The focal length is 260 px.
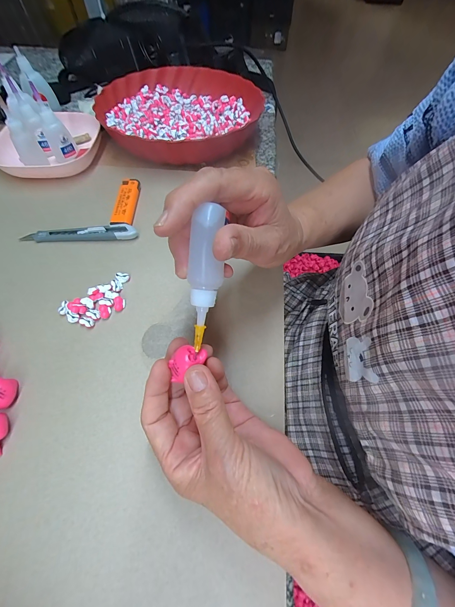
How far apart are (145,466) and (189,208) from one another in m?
0.191

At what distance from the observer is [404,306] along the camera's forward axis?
0.498ft

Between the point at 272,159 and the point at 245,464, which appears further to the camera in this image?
the point at 272,159

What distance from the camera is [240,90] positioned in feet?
1.457

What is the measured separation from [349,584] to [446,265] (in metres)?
0.173

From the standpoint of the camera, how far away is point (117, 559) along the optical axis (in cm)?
17.4

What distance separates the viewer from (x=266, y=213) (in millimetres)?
177

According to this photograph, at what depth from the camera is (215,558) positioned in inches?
6.94

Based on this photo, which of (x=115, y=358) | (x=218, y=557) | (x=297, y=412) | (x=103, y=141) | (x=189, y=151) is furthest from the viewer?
(x=103, y=141)

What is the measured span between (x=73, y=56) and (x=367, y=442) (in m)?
0.752

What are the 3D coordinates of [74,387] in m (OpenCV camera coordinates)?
(-0.133, 0.073, 0.227)

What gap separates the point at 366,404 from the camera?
17.6 centimetres

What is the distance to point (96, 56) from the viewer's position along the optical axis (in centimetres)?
45.4

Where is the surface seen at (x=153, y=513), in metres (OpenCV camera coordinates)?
(-0.053, 0.149, 0.186)

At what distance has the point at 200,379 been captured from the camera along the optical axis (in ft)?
0.540

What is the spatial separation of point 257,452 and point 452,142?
9.09 inches

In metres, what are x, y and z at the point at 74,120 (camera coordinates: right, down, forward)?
(-0.242, -0.289, 0.414)

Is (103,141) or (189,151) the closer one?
(189,151)

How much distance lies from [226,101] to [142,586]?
1.974 ft

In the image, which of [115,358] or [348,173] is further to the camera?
[348,173]

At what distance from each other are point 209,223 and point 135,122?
369mm

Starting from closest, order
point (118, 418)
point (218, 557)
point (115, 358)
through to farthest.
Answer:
point (218, 557) < point (118, 418) < point (115, 358)

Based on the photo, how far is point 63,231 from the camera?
1.017 feet
